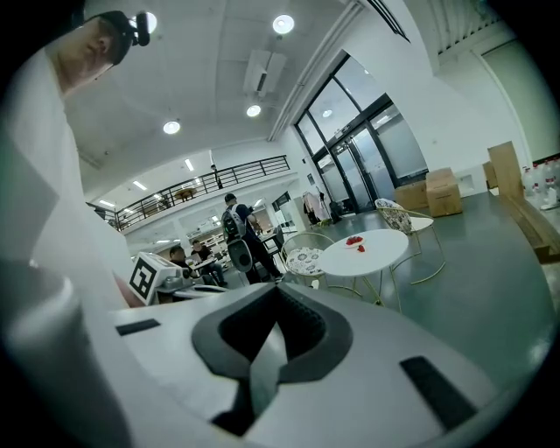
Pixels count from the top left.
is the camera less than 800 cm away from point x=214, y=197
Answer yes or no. Yes
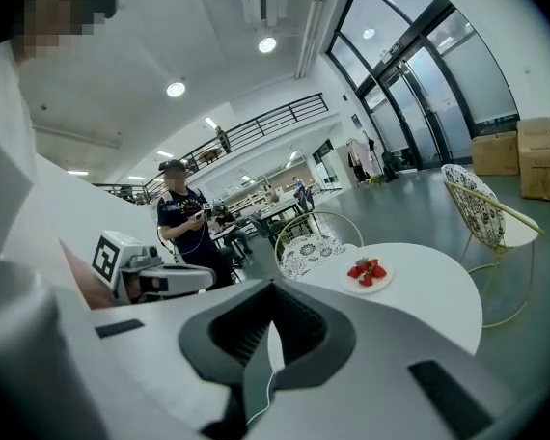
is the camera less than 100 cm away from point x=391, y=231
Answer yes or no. No
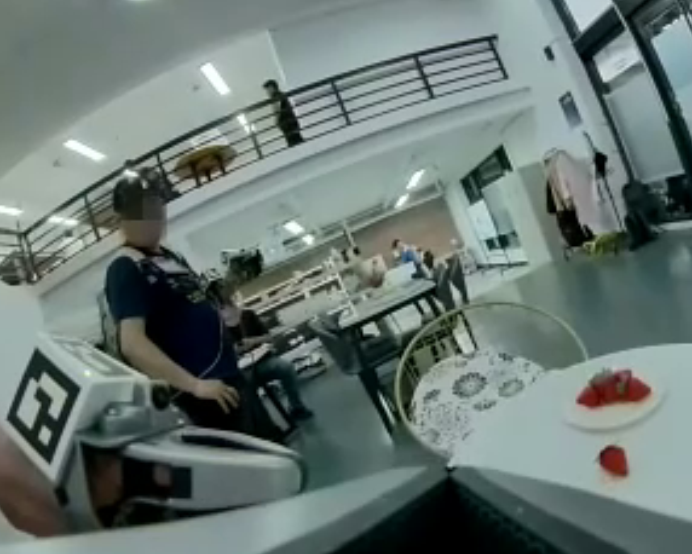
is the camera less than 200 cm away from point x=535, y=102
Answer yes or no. No
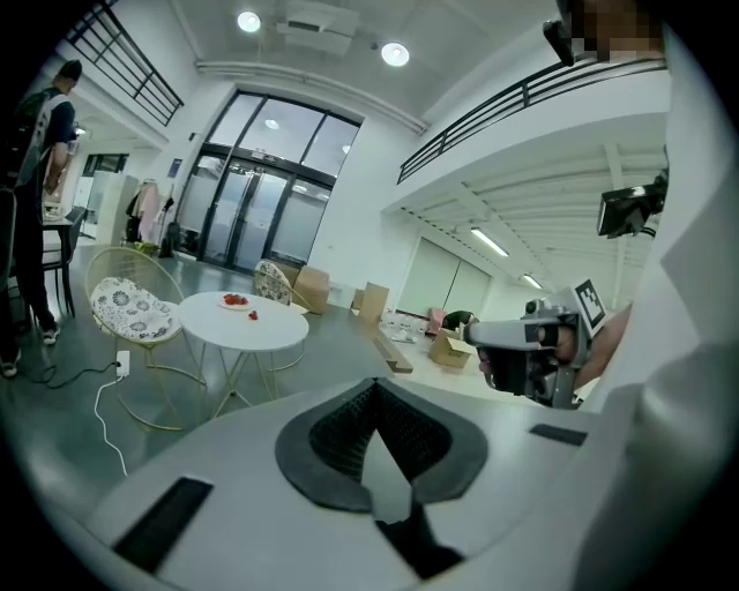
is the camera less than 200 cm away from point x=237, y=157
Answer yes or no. No
